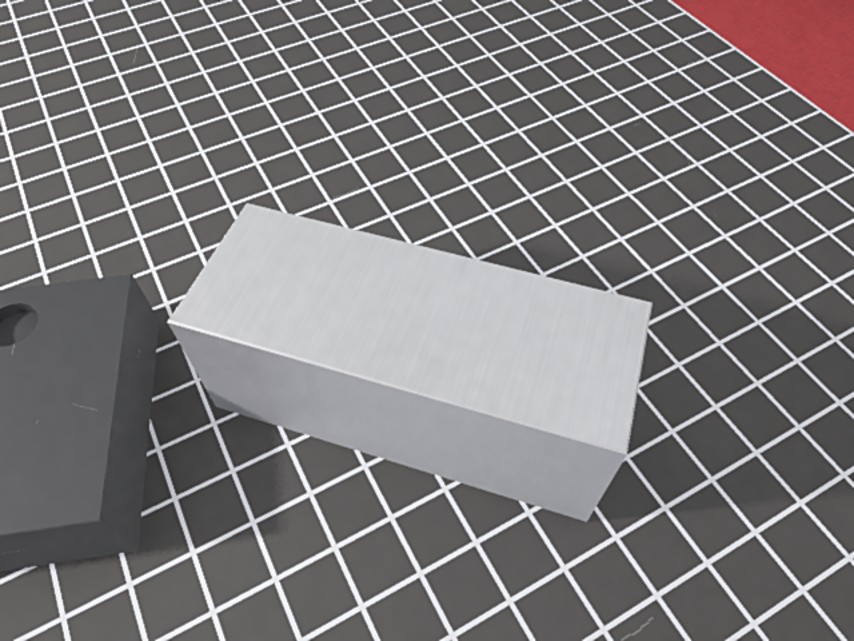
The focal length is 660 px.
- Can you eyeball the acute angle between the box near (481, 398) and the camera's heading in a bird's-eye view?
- 71°
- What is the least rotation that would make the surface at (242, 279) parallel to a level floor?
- 0°
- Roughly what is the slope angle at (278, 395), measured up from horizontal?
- 90°
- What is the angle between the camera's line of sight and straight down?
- 35°
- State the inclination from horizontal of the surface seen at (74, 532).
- 89°
